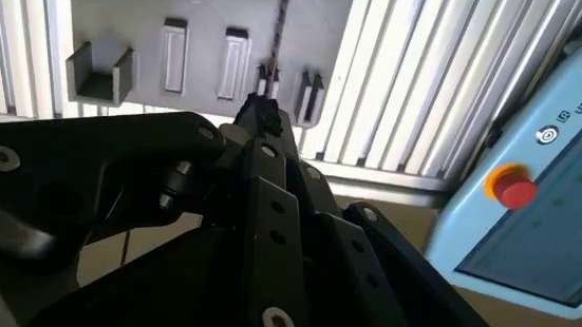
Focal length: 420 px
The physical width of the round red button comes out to 3 centimetres.
